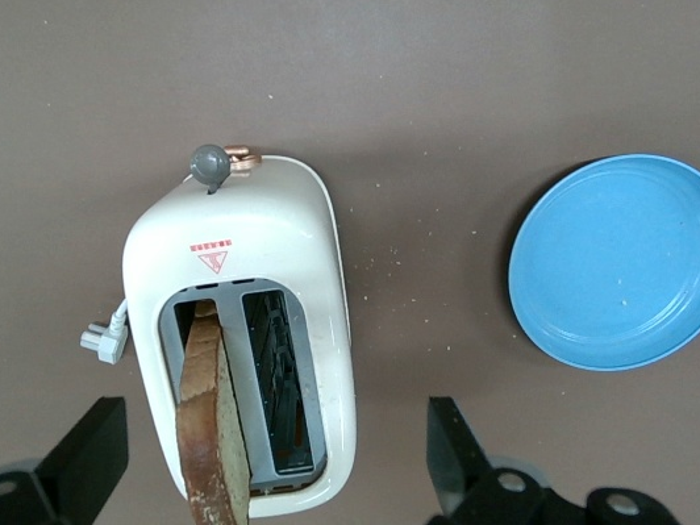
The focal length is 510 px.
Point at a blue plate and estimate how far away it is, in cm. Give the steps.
Pixel: (621, 263)
Endpoints: (617, 155), (617, 370)
Apparent span = 370 - 155 = 215 px
Real span: about 19.9 cm
Depth = focal length * real span / apparent span = 510 * 19.9 / 215 = 47.2 cm
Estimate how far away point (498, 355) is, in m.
0.487
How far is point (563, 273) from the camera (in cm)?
46.2
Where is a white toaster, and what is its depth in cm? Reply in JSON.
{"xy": [242, 249], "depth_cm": 29.1}
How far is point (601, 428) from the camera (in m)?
0.505
